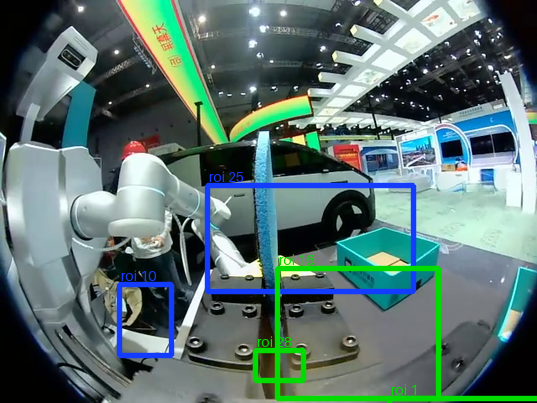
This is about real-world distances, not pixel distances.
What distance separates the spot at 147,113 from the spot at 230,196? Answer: 20.4 ft
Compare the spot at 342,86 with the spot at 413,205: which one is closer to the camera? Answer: the spot at 413,205
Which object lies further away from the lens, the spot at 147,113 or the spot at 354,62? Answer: the spot at 147,113
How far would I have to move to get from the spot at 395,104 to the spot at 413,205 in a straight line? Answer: 18.7 ft
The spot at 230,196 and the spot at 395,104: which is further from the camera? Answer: the spot at 395,104
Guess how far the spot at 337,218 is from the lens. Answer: 9.4 ft
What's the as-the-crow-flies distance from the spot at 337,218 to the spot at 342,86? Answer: 18.9 ft
